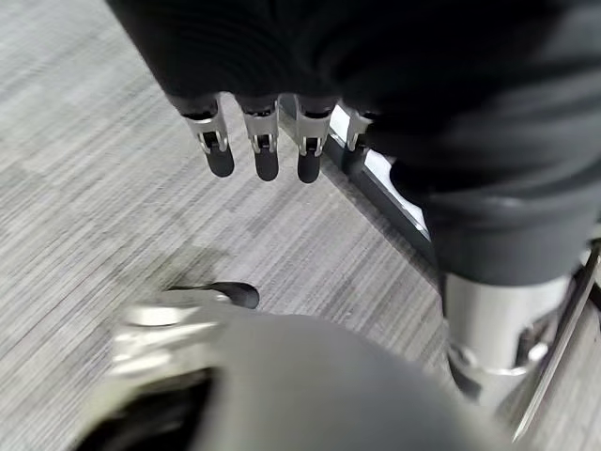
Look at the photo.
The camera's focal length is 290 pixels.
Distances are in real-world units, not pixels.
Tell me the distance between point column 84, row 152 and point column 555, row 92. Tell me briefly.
Estimated: 0.711 m.

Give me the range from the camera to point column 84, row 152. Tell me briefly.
Roughly 0.561 m.

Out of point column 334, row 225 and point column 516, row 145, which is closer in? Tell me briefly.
I'd say point column 516, row 145.

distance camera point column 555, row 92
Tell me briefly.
The camera is 0.041 m from point column 555, row 92.

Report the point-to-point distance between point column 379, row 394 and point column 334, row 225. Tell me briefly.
0.556 m or so.

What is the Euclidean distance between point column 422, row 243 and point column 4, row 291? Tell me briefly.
roughly 0.811 m

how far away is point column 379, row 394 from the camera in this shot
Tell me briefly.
The depth is 0.163 m.

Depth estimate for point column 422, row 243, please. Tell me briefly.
Point column 422, row 243 sits about 0.687 m away.

